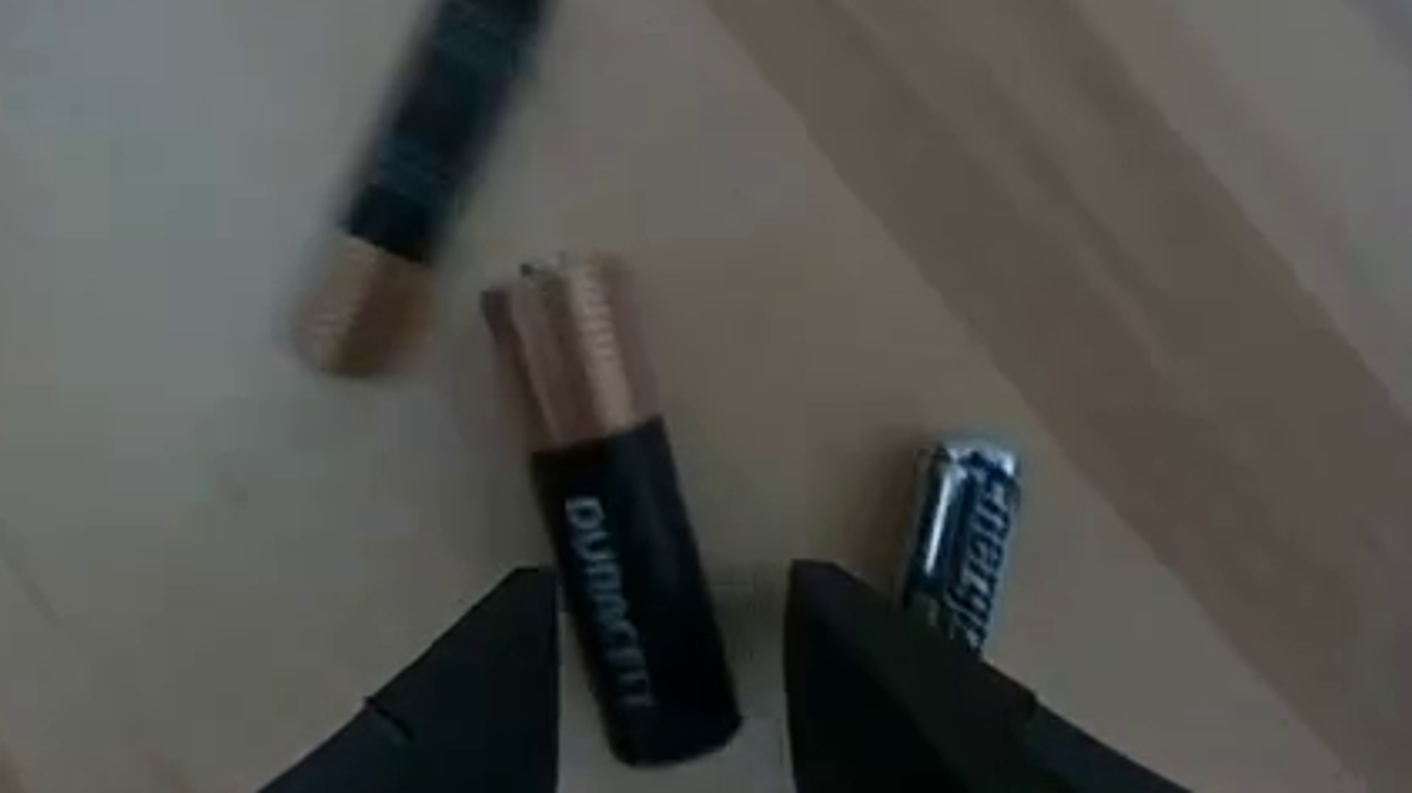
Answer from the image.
How long is the black-and-copper battery at (x=557, y=312) in actual size, in m?
Answer:
0.050
From this photo, how wide is the black-and-copper battery at (x=557, y=312), in m?
Answer:
0.013
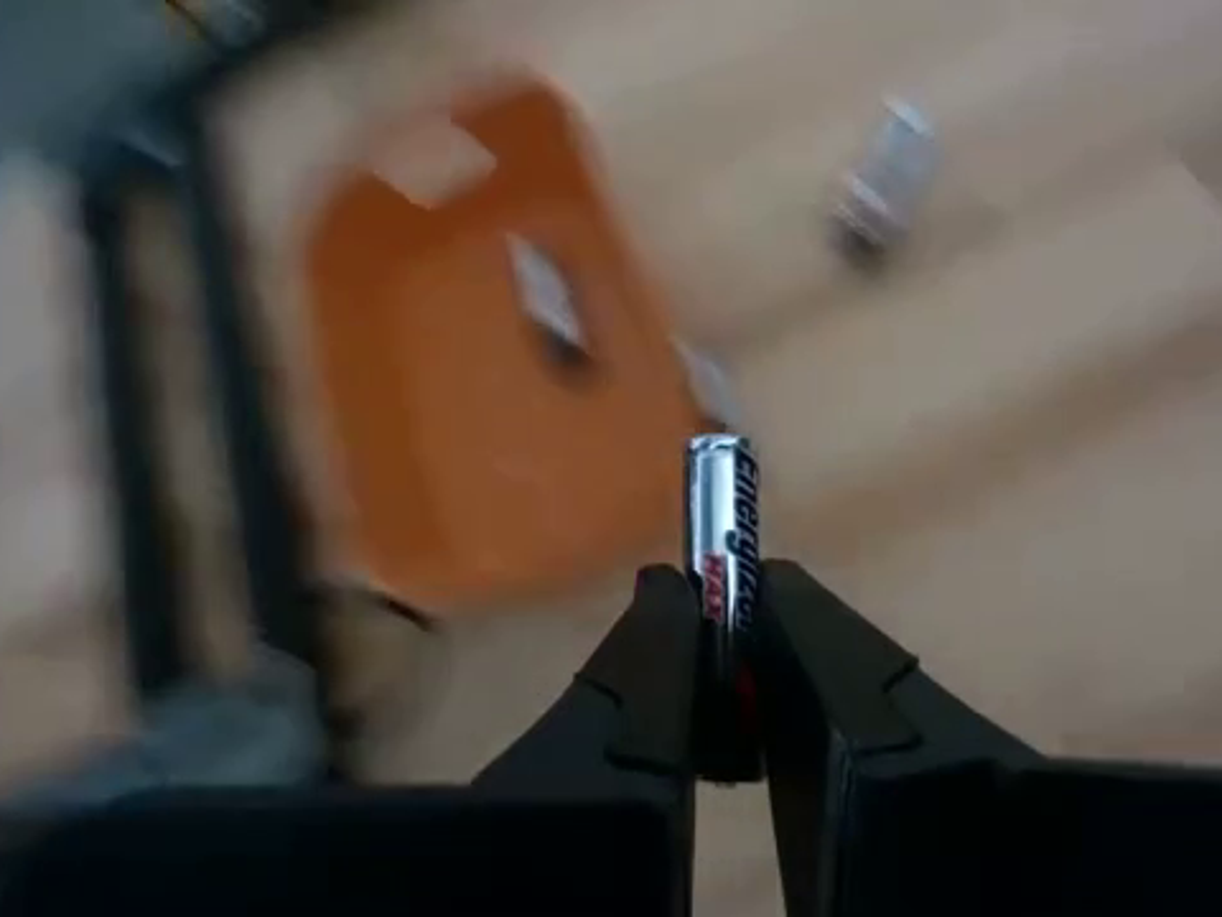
From this photo, how wide is the silvery battery at (x=887, y=179), in m?
Answer:
0.025
